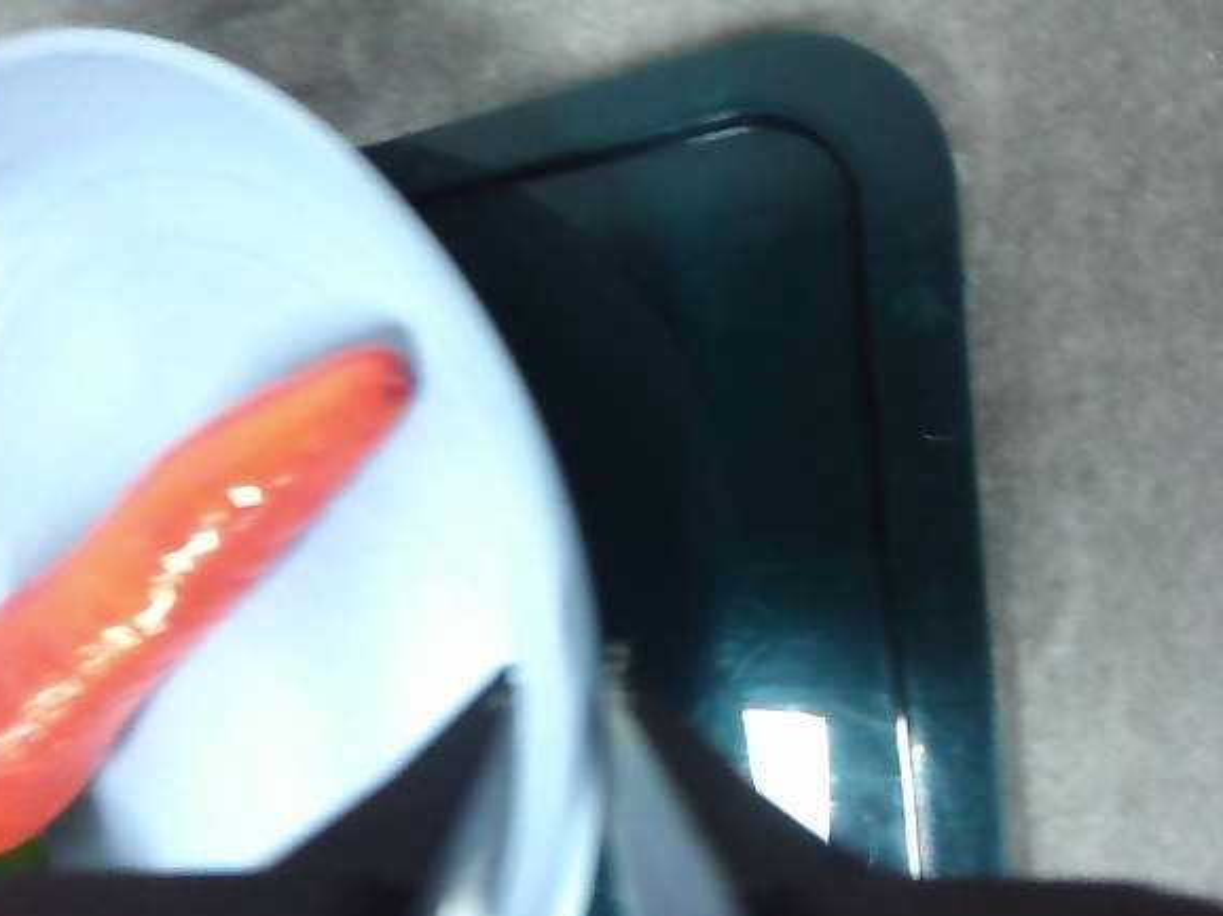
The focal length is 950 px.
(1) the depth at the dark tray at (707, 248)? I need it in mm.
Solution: 148
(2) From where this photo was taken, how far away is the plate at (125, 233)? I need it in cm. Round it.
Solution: 19
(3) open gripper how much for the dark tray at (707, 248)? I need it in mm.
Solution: 66
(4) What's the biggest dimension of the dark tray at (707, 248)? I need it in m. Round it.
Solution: 0.13
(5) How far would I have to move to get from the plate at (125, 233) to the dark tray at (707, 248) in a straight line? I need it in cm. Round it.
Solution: 11
